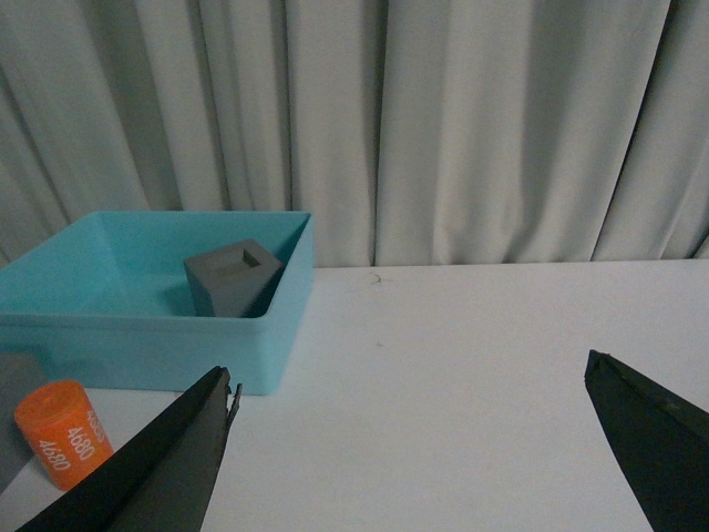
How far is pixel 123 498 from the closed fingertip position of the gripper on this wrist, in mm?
57

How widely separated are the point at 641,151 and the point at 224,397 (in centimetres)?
60.1

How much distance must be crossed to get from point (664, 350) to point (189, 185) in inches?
23.32

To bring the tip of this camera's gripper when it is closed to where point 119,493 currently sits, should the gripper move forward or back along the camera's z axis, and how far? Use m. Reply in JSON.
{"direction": "back", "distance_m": 0.036}

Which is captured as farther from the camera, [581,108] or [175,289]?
[175,289]

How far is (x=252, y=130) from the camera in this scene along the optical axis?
20.73 inches

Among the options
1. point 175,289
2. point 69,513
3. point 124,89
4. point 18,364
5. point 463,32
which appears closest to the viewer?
point 69,513

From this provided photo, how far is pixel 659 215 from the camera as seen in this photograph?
22.96 inches

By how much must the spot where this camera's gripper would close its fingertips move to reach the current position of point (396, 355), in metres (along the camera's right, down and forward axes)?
(0.037, 0.070, 0.384)

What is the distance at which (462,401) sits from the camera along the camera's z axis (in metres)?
0.426

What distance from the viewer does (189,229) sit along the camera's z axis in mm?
586

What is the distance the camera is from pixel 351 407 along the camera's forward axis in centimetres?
42.4

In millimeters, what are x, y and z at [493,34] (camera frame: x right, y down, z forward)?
(151, -257, 476)

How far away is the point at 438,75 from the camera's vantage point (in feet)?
1.595

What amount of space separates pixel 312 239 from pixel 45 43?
14.47 inches

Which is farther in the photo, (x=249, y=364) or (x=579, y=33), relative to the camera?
(x=579, y=33)

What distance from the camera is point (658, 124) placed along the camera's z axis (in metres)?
0.509

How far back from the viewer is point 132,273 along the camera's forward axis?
2.077 feet

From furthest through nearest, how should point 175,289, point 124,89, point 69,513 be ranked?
point 175,289 → point 124,89 → point 69,513

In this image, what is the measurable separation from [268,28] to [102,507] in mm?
511

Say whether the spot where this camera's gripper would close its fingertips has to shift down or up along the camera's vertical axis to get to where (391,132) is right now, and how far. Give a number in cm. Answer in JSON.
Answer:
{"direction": "up", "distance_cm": 18.7}

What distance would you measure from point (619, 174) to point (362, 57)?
14.14 inches

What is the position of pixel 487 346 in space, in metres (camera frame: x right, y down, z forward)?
(0.149, 0.084, 0.493)

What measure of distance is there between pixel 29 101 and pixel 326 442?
1.712 feet

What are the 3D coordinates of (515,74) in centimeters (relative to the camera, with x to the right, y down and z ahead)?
(18.4, -22.6, 50.3)

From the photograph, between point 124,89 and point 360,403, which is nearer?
point 360,403

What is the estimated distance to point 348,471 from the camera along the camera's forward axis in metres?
0.366
